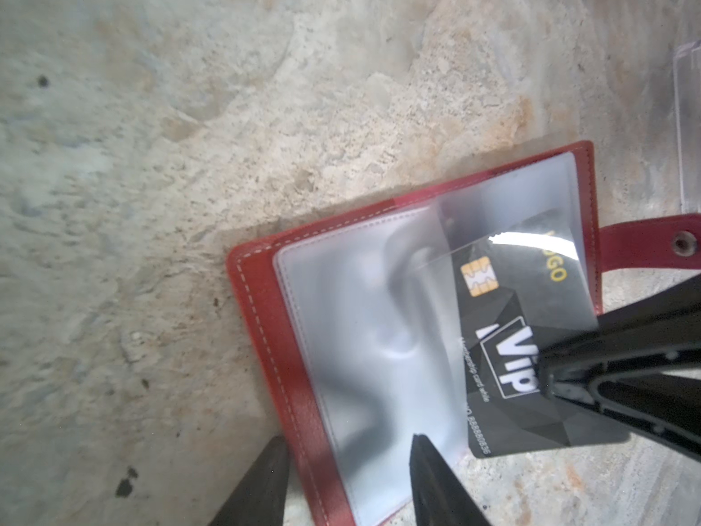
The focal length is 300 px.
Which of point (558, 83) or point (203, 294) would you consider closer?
point (203, 294)

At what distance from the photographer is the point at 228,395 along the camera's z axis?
0.284ft

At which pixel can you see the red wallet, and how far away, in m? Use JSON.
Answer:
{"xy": [274, 327], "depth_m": 0.089}

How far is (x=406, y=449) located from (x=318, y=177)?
0.098m

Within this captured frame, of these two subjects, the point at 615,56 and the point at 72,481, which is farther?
the point at 615,56

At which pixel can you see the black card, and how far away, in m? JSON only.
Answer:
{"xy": [512, 411], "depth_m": 0.116}

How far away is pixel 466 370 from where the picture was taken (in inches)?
4.71

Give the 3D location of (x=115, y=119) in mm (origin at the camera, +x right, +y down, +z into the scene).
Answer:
(-56, -32, 74)

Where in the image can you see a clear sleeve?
(493, 210)

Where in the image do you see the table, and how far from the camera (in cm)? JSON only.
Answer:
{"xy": [120, 177], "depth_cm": 7.4}

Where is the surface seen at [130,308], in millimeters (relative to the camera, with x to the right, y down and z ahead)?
(-56, 11, 76)

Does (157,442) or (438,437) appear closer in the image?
(157,442)

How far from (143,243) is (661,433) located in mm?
170

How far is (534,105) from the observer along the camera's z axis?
137 mm

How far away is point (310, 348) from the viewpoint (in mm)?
94

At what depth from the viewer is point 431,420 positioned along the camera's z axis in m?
0.116

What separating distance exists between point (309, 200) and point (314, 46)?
0.142 feet

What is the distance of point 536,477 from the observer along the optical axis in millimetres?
153

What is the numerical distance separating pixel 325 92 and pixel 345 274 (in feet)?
0.175

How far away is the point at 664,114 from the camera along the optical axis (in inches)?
7.38

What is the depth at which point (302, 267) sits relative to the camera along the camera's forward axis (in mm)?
91
